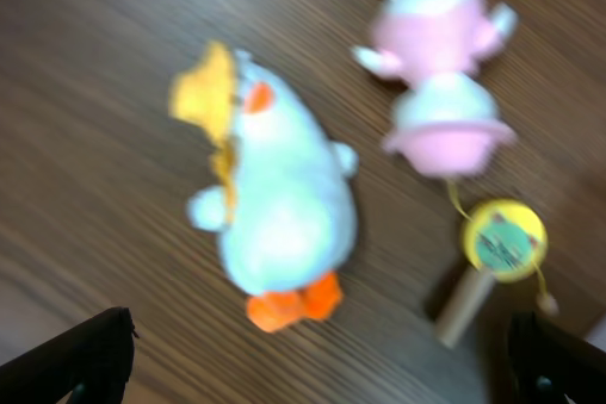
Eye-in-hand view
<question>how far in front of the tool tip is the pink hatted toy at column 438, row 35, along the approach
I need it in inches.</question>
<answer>5.1 inches.</answer>
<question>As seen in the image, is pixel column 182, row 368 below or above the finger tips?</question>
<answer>Below.</answer>
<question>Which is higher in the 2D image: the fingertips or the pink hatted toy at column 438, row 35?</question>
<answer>The pink hatted toy at column 438, row 35.</answer>
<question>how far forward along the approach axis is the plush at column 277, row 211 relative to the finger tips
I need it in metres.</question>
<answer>0.091 metres.</answer>
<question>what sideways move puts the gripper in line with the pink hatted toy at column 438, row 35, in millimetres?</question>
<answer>Right by 56 millimetres.</answer>
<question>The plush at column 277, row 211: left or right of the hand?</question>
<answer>Left.</answer>
